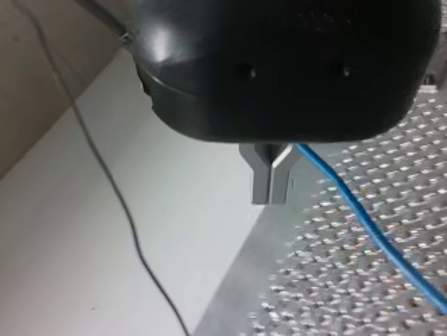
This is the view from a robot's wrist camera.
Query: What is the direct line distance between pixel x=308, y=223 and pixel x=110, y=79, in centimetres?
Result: 226cm
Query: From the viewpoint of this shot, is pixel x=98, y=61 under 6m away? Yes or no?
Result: yes
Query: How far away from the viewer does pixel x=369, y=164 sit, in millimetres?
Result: 438mm
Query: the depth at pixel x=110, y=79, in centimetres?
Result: 248cm
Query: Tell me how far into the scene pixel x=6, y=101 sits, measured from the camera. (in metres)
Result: 2.20m
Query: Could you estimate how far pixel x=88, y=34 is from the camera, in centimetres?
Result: 249cm
